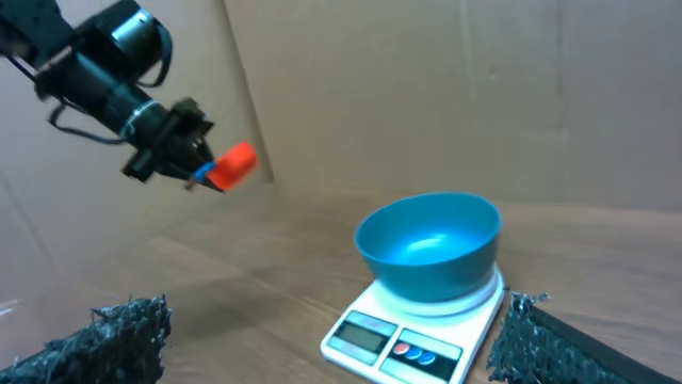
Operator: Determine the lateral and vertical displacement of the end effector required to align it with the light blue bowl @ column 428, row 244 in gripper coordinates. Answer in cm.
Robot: 12.1 cm to the right / 19.1 cm down
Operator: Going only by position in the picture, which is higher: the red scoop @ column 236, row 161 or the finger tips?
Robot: the red scoop @ column 236, row 161
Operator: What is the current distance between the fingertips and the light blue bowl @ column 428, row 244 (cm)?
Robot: approximately 39.7 cm
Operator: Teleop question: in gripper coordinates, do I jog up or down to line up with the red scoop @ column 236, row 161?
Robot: down
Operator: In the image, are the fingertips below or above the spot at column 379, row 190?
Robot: below
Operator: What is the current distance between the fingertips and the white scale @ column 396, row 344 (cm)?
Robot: approximately 29.5 cm
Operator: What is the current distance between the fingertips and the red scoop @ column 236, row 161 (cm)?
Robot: approximately 32.6 cm
